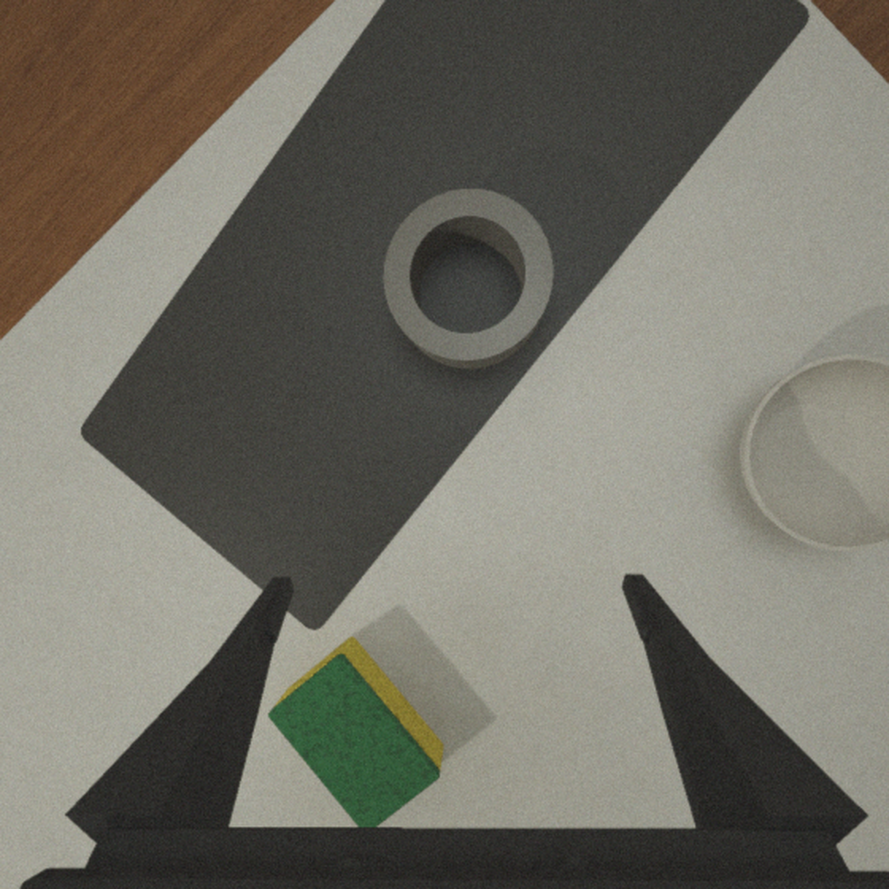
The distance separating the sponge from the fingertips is 28.2 cm.
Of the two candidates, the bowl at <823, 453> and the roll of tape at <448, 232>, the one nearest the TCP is the roll of tape.
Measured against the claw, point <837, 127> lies right.
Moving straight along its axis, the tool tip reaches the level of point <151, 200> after 33.5 cm.
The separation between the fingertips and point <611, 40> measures 41.0 cm.
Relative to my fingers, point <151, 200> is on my left.
